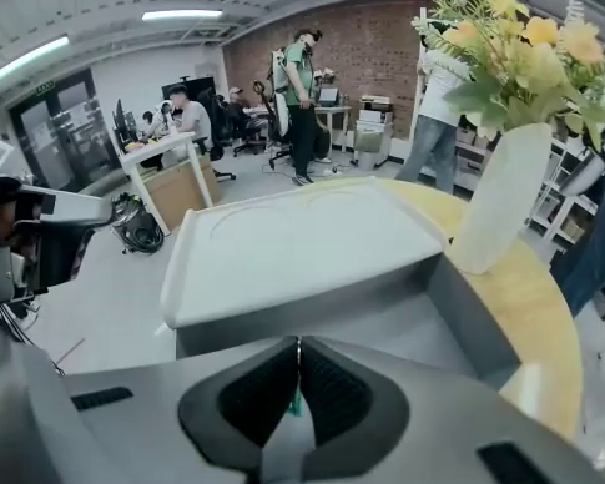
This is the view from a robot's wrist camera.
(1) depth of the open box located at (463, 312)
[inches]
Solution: 5.4 in
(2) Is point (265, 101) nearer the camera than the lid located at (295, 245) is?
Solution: no
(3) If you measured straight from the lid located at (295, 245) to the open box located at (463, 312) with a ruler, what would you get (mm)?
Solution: 169 mm
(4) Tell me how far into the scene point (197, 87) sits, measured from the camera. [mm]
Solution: 3349 mm
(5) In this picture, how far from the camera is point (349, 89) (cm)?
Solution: 249.7 cm
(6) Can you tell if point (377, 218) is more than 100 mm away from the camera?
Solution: yes
